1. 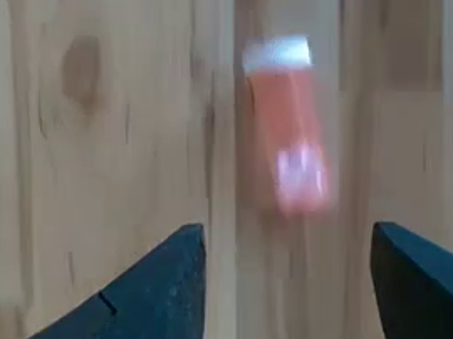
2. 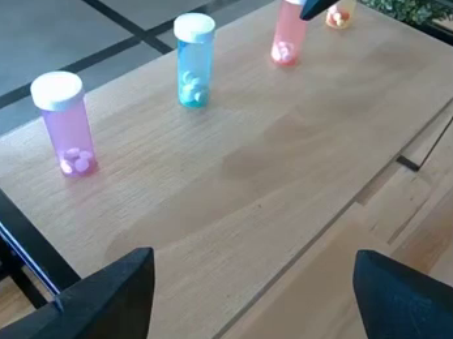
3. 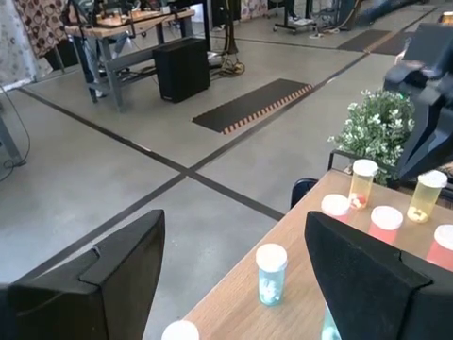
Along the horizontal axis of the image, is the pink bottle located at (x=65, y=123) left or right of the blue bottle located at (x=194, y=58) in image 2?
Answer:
Left
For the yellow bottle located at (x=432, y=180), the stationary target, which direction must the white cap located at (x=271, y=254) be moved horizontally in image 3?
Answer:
Right
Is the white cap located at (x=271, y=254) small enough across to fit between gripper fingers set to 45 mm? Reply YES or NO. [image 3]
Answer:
YES
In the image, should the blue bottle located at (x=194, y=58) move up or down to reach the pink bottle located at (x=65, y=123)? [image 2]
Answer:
Down
